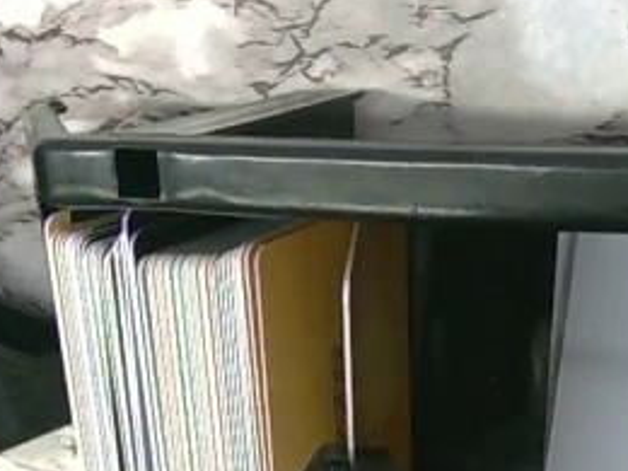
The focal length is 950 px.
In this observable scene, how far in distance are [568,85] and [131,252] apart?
0.304 ft

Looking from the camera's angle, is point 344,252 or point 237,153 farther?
point 344,252

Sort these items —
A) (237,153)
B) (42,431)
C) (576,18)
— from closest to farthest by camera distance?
1. (237,153)
2. (576,18)
3. (42,431)

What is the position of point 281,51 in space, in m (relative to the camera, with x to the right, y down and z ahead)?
(-0.006, -0.038, 0.208)

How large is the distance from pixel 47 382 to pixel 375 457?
9.9 cm

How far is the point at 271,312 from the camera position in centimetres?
14.4

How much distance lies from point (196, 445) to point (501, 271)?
0.246ft

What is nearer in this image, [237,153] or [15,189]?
[237,153]

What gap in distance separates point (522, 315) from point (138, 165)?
0.302ft

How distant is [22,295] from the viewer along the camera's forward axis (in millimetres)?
250

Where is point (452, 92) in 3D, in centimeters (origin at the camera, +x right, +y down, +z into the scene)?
(2.9, -2.9, 19.6)

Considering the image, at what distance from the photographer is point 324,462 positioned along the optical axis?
0.436ft

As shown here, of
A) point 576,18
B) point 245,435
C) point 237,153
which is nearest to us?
point 237,153

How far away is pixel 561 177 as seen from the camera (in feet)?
0.36

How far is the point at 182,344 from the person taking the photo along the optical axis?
147mm

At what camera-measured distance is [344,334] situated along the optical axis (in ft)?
0.52

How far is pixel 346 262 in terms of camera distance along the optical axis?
162mm

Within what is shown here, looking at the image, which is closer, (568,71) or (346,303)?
(346,303)

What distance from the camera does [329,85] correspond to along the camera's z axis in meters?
0.21

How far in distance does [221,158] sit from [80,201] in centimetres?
2.4

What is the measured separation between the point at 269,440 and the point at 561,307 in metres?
0.07

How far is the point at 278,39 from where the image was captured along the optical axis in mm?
208

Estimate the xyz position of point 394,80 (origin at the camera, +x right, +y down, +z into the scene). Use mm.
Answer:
(17, -32, 200)
